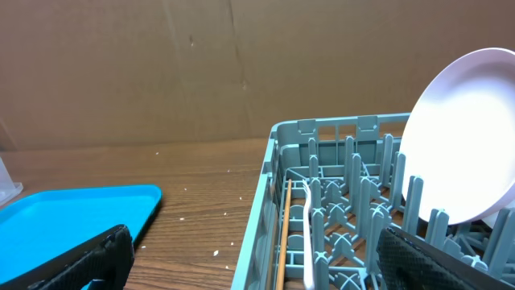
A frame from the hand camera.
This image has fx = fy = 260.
Which side of the fingers is the wooden stick on, and how far over? In centimetres, please. Roughly is fine. Spell it out. three centimetres right
Tell me whether the wooden stick is above or below the gripper axis in the wrist view, and how far. In centimetres, please. Roughly is fine. Spell it out. sixteen centimetres down
Give the along-axis distance from the fingertip plane to the wooden stick. In centimetres, please. Roughly is fine. Spell it out. twelve centimetres
